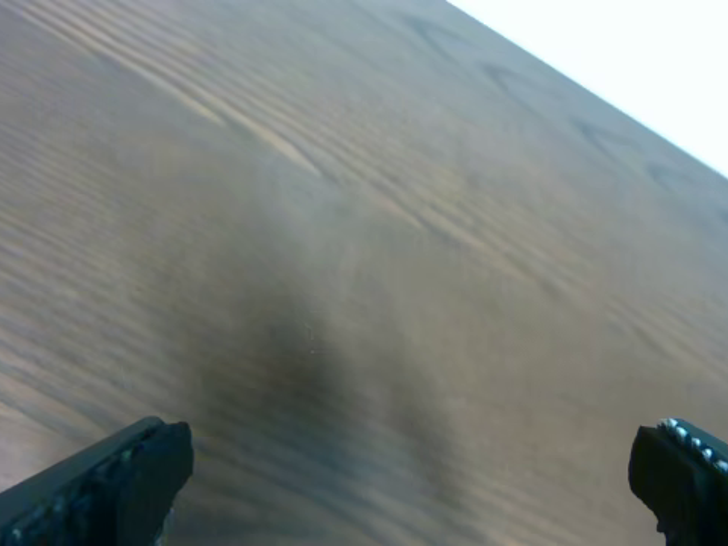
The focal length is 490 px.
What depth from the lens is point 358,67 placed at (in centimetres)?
38.8

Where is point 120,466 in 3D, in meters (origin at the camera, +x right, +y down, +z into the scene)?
(-0.039, 0.031, 0.083)

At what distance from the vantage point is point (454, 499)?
21.8 cm

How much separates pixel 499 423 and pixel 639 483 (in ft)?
0.515

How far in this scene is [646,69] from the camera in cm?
52.0

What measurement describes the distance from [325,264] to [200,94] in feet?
0.435

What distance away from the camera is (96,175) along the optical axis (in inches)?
9.73

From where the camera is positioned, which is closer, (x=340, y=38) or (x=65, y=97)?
(x=65, y=97)

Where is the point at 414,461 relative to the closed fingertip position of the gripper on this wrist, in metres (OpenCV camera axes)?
(0.014, 0.052, 0.127)

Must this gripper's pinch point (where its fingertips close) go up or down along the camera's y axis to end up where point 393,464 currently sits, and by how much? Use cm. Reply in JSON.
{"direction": "down", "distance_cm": 5.1}

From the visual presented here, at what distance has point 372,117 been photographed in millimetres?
357

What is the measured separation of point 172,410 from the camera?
0.654ft

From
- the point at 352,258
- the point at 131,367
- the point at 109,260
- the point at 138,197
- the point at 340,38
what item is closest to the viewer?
the point at 131,367

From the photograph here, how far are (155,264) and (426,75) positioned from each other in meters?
0.293

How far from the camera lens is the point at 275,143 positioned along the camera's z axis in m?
0.304

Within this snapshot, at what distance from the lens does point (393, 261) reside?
28.5 centimetres

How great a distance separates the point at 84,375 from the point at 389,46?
353mm

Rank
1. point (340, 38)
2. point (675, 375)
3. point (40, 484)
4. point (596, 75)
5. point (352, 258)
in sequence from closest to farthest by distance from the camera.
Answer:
point (40, 484) < point (352, 258) < point (675, 375) < point (340, 38) < point (596, 75)

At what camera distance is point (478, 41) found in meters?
0.502

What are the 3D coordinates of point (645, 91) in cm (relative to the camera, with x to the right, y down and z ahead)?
(32.5, -21.0, 53.7)

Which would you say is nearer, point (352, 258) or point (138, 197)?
point (138, 197)

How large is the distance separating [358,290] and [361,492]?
101 mm

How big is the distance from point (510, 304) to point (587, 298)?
2.92 inches

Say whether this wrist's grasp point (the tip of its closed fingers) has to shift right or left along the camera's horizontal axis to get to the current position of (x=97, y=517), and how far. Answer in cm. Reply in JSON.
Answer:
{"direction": "left", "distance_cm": 4.9}

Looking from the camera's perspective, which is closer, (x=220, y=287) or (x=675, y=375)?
(x=220, y=287)

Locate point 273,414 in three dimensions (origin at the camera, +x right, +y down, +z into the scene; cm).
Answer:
(-3.7, 6.0, 21.2)

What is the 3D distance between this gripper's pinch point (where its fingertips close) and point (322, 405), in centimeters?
13.2
